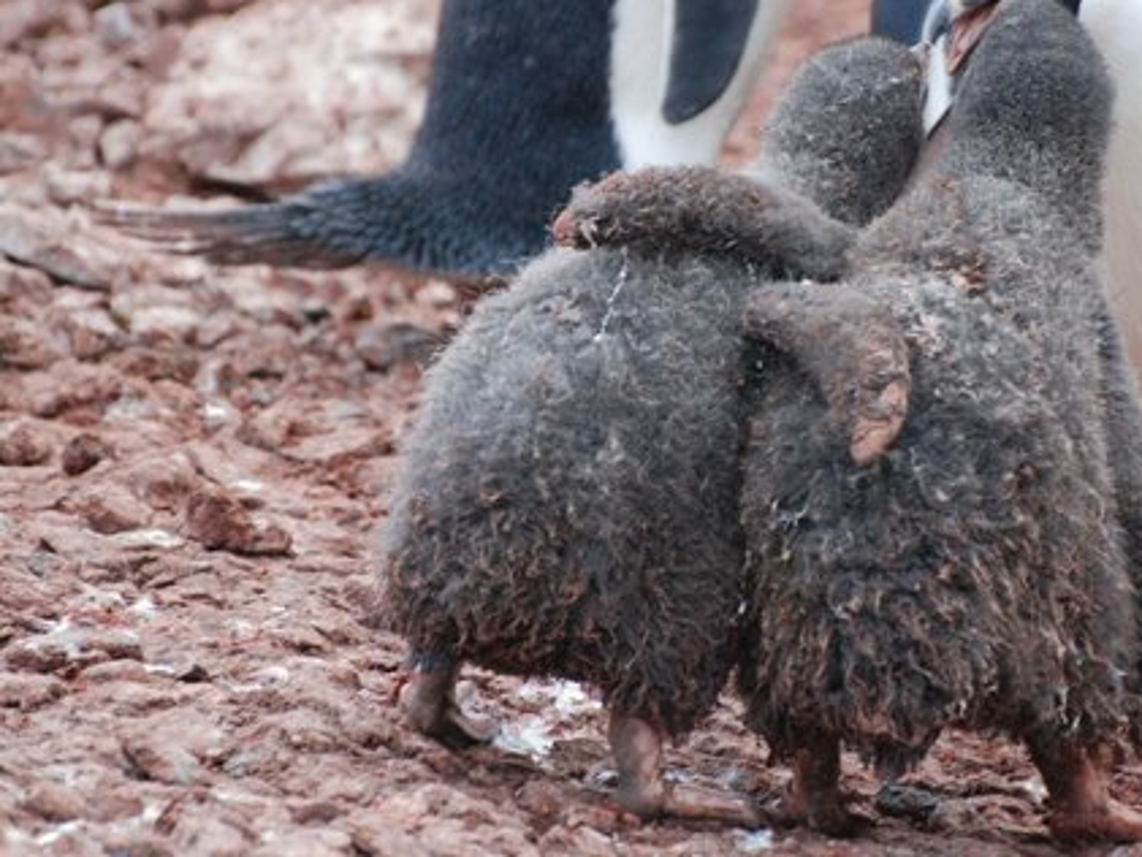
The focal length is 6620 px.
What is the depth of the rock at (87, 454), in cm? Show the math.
Edges: (61, 469), (102, 438)
True size: about 7.1 cm
Size in the image = sqrt((102 - 61)^2 + (469 - 438)^2) = 51 px
Depth = focal length * true size / size in the image = 6620 * 7.1 / 51 = 921.6 cm
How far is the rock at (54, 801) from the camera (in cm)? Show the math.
Edges: (26, 792), (86, 813)
True size: about 6.0 cm
Size in the image = sqrt((86 - 26)^2 + (813 - 792)^2) = 64 px
Depth = focal length * true size / size in the image = 6620 * 6.0 / 64 = 620.6 cm
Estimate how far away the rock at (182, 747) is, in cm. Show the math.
Edges: (119, 744), (231, 744)
True size: about 11.3 cm
Size in the image = 231 - 119 = 112 px
Depth = focal length * true size / size in the image = 6620 * 11.3 / 112 = 667.9 cm
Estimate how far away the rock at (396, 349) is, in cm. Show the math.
Edges: (354, 348), (450, 335)
True size: about 17.0 cm
Size in the image = sqrt((450 - 354)^2 + (348 - 335)^2) = 97 px
Depth = focal length * true size / size in the image = 6620 * 17.0 / 97 = 1160.2 cm
